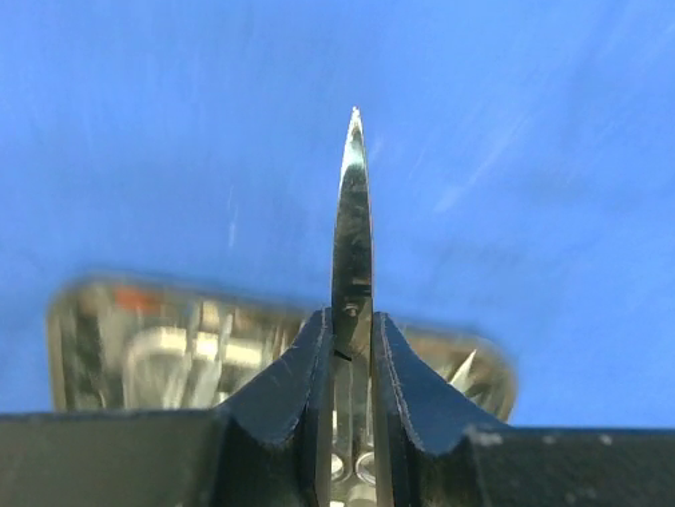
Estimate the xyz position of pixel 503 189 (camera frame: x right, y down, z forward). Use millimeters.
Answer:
(75, -29, 234)

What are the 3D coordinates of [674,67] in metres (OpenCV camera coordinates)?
(0.138, -0.076, 0.209)

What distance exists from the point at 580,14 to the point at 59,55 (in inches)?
8.58

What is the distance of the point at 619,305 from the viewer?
0.250 meters

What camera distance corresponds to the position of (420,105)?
224mm

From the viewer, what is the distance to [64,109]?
23.9cm

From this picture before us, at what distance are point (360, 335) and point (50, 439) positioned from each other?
0.113 metres

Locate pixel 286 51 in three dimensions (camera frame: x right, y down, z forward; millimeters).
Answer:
(-21, -84, 221)

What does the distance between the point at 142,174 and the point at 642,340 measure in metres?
0.258

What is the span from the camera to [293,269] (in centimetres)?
25.8

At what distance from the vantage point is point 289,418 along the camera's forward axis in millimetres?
75

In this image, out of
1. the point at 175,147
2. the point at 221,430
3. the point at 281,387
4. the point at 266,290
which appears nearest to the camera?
the point at 221,430

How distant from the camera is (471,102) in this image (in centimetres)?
22.2

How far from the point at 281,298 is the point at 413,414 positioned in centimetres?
19.3

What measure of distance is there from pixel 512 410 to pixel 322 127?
0.584 ft

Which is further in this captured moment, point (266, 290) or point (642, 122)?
point (266, 290)

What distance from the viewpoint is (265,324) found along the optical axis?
0.893ft

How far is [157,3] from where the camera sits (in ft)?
0.716

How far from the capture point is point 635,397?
0.898ft

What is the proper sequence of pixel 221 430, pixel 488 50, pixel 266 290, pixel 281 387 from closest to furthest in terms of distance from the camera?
pixel 221 430 → pixel 281 387 → pixel 488 50 → pixel 266 290

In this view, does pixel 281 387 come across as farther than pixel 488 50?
No

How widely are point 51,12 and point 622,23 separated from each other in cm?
23.4

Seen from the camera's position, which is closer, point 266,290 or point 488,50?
point 488,50
